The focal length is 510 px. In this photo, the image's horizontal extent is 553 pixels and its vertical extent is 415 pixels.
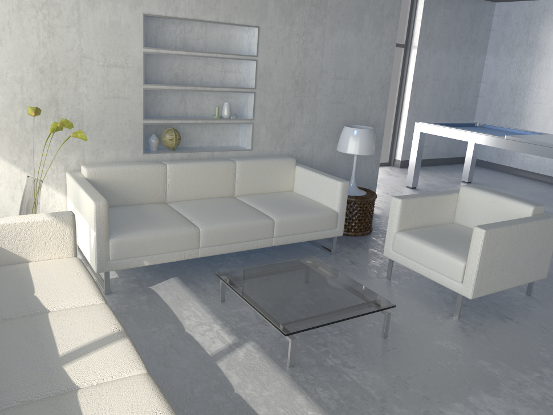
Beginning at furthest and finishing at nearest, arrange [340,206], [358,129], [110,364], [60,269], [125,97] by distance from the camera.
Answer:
1. [358,129]
2. [340,206]
3. [125,97]
4. [60,269]
5. [110,364]

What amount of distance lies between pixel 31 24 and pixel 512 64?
6.83 meters

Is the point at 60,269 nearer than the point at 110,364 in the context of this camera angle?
No

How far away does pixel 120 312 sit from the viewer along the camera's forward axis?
2.86 meters

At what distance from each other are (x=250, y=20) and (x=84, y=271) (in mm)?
2414

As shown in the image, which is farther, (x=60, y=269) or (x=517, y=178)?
(x=517, y=178)

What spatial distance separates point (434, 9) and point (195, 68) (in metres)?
4.52

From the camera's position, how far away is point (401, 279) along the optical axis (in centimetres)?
361

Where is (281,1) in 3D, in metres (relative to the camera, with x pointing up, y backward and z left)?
(1.64, -4.03, -0.04)

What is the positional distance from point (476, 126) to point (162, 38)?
4.38 meters

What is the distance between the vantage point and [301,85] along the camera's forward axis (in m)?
4.35

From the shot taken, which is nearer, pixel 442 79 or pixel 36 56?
pixel 36 56

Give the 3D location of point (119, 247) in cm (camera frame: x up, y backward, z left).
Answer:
(-23, -298, 93)

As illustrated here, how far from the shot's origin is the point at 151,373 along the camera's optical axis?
2.34m

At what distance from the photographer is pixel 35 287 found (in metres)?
2.25

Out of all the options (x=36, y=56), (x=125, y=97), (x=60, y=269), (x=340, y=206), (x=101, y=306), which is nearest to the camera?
(x=101, y=306)

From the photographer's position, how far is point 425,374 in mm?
2503

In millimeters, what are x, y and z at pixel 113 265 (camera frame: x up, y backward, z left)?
(-345, -3003, 974)

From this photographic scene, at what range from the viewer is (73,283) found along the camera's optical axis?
2.32 metres

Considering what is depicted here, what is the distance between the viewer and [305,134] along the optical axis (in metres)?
4.51

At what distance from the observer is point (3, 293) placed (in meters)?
2.18

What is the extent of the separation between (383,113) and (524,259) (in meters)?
2.21

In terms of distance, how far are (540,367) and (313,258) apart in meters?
1.43
